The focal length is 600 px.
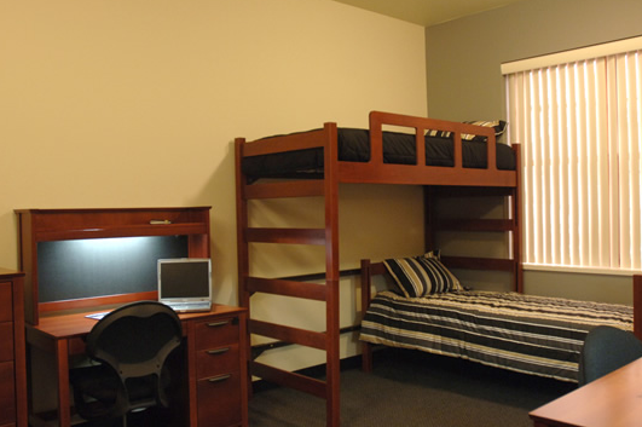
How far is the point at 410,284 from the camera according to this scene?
14.2ft

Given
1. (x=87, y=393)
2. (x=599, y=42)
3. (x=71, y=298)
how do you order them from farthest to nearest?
(x=599, y=42) > (x=71, y=298) > (x=87, y=393)

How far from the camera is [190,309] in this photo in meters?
3.14

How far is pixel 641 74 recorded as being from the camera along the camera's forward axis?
3.96 metres

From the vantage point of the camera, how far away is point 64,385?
2.57 meters

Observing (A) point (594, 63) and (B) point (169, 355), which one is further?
(A) point (594, 63)

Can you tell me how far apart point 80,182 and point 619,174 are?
3454 mm

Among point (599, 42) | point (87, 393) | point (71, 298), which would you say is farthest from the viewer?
point (599, 42)

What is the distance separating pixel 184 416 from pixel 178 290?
641 mm

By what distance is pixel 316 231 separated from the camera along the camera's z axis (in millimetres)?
3273

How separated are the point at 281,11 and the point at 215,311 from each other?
7.04 ft

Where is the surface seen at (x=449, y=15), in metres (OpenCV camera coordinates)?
(1.04, -1.60, 4.79)

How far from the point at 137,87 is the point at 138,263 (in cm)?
100

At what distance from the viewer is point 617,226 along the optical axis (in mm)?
4105

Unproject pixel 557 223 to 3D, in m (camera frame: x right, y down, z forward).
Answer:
(1.76, 0.07, 4.42)

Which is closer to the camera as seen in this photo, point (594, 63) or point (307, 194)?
point (307, 194)

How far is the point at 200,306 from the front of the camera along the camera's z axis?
3.18 m

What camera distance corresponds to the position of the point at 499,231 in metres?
4.66

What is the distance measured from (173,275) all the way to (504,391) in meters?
2.20

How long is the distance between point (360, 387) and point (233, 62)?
7.51 feet

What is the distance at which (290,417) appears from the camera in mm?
3424

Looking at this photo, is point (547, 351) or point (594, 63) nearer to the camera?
point (547, 351)

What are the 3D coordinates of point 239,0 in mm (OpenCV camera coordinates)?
(-527, -1385, 3859)
